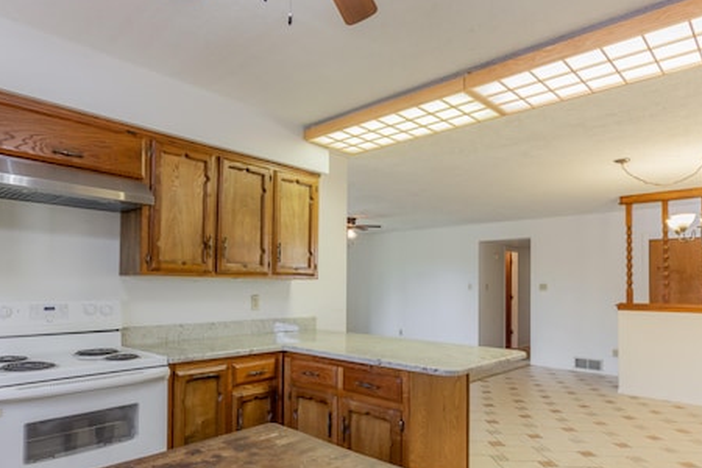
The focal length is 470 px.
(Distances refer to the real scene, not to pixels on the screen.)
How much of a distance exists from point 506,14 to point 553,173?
298 cm

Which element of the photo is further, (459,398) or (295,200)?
(295,200)

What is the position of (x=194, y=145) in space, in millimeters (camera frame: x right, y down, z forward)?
(-975, -539, 2885)

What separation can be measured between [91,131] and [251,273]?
1272 mm

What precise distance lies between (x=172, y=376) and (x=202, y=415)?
11.5 inches

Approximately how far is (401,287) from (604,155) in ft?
18.1

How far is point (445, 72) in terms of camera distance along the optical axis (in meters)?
2.76

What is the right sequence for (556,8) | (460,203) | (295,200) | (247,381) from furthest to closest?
(460,203) > (295,200) > (247,381) > (556,8)

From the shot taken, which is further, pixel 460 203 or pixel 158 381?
pixel 460 203

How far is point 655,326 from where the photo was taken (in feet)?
18.6

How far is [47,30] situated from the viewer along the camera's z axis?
2278mm

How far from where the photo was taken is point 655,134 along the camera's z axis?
3746 millimetres

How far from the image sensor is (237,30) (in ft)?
7.54

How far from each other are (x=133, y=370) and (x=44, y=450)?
18.4 inches

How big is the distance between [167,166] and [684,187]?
18.6ft

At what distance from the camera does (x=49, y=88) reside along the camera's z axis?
2.30 meters

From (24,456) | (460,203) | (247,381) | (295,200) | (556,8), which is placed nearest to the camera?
(24,456)

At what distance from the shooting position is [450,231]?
875 cm

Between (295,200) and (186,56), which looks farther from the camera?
(295,200)

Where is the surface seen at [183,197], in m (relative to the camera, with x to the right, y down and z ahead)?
(-1.01, -0.22, 2.77)

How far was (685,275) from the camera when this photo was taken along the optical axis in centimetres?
679

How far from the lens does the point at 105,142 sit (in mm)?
2473

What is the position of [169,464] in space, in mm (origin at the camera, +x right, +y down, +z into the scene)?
(-442, 559, 1074)
